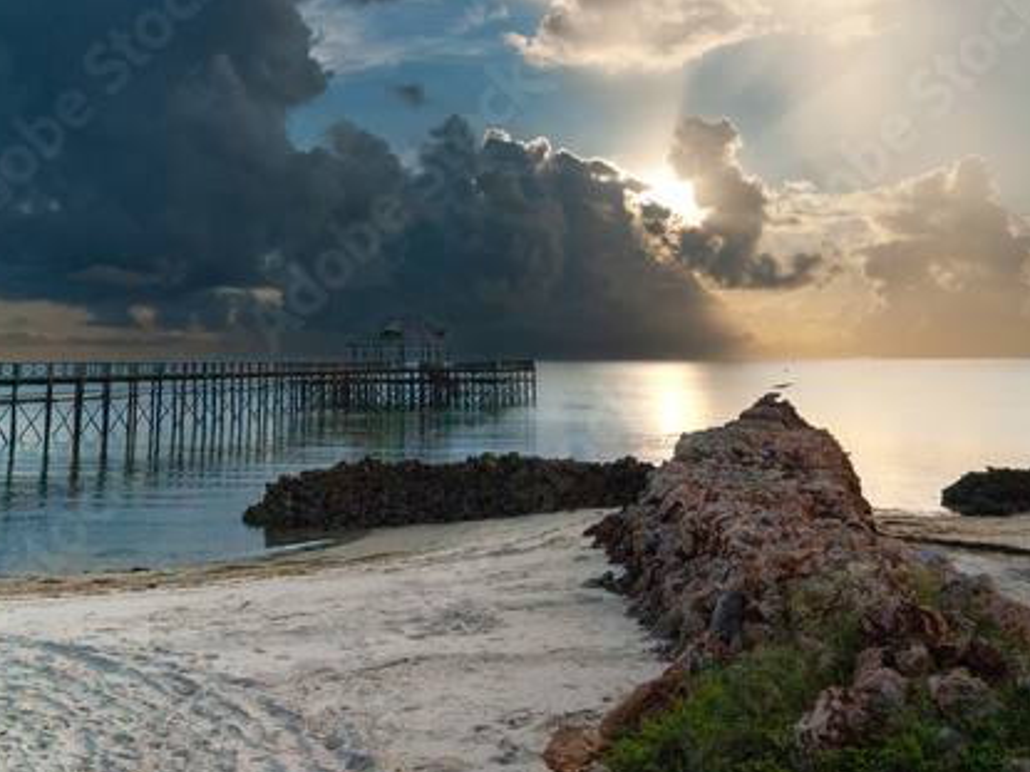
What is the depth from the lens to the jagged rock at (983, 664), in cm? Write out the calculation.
Opposite edges: (964, 652), (1010, 675)
Physical size parallel to the image plane ~ 30.9 cm
Size in pixels = sqrt((1010 - 964)**2 + (675 - 652)**2) = 51 px
Focal length ~ 780 px
Depth = focal length * physical size / size in pixels = 780 * 30.9 / 51 = 472.6 cm
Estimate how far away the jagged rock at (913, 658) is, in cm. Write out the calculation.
Opposite edges: (893, 658), (932, 658)
Physical size parallel to the image plane ~ 24.1 cm
Size in pixels = 932 - 893 = 39 px
Depth = focal length * physical size / size in pixels = 780 * 24.1 / 39 = 482.0 cm
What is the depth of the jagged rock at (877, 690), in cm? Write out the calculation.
Opposite edges: (853, 686), (908, 686)
Physical size parallel to the image plane ~ 31.2 cm
Size in pixels = 908 - 853 = 55 px
Depth = focal length * physical size / size in pixels = 780 * 31.2 / 55 = 442.5 cm
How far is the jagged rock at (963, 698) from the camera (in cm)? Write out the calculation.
Opposite edges: (930, 694), (995, 694)
Physical size parallel to the image plane ~ 35.0 cm
Size in pixels = 995 - 930 = 65 px
Depth = focal length * physical size / size in pixels = 780 * 35.0 / 65 = 420.0 cm
